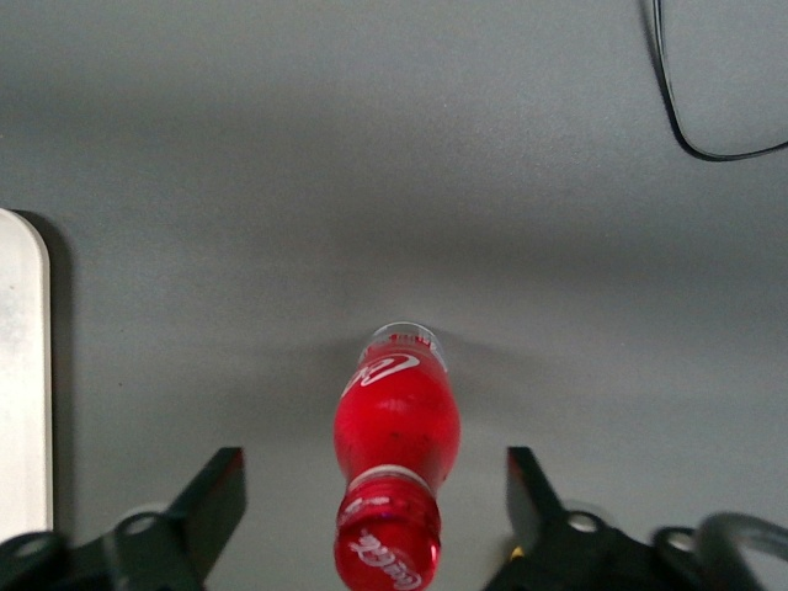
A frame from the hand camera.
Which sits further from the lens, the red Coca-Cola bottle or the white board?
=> white board
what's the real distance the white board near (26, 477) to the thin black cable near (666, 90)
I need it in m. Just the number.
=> 0.475
